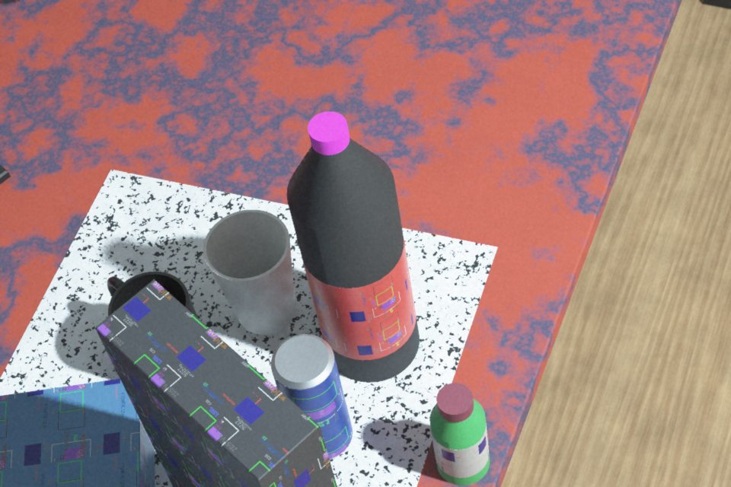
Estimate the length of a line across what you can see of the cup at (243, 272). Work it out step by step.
Real size ≈ 7.2 cm
Edge pixels: (213, 275), (291, 269)
Size in pixels = √((291 − 213)² + (275 − 269)²) = 78 px
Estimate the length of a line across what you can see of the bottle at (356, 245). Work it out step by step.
Real size ≈ 8.6 cm
Edge pixels: (301, 255), (404, 238)
Size in pixels = √((404 − 301)² + (255 − 238)²) = 104 px
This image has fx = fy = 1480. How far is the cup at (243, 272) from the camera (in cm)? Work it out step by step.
Distance = focal length × real size / size in pixels = 1480 × 7.2 / 78 = 136.6 cm
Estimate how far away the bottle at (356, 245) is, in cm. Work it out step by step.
Distance = focal length × real size / size in pixels = 1480 × 8.6 / 104 = 122.4 cm
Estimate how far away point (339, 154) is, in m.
1.14
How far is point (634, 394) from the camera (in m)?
2.10
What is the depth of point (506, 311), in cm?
138.3
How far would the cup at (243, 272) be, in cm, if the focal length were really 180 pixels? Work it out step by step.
Distance = focal length × real size / size in pixels = 180 × 7.2 / 78 = 16.6 cm
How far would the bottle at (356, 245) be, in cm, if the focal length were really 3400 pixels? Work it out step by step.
Distance = focal length × real size / size in pixels = 3400 × 8.6 / 104 = 281.2 cm
